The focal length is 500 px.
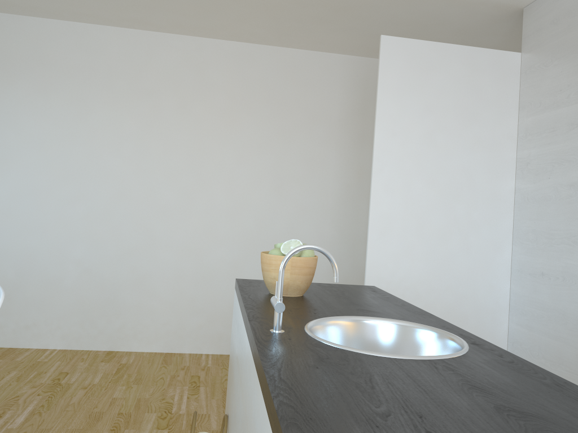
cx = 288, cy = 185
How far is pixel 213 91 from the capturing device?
4.33 meters

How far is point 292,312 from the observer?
1.45 m

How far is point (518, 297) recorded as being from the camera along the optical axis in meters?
3.11

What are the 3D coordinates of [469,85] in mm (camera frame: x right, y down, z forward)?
(1166, -639, 3220)

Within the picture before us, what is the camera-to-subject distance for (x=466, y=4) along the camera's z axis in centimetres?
332

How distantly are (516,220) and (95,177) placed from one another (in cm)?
323

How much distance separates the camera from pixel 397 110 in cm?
314

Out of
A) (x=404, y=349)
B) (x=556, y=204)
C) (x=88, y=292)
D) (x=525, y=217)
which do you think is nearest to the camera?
(x=404, y=349)

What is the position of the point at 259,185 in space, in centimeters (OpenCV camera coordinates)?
(-26, 0, 435)

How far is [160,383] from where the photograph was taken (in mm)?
3445

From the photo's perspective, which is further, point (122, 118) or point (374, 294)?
point (122, 118)

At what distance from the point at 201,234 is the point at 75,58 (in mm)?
1810

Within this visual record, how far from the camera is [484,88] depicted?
10.6 feet

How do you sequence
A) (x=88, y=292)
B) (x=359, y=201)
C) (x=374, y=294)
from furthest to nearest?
(x=359, y=201) > (x=88, y=292) > (x=374, y=294)

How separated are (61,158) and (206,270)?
1.52 m

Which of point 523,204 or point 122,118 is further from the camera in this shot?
point 122,118

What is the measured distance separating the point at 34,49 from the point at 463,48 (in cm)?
336

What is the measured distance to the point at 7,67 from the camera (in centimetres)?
409

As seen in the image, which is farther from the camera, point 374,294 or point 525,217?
point 525,217

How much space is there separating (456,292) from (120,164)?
2.81 m

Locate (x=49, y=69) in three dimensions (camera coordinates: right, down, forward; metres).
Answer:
(-1.98, -0.96, 4.14)

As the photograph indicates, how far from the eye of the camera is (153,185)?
4219 mm

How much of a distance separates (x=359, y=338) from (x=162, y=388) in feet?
7.86
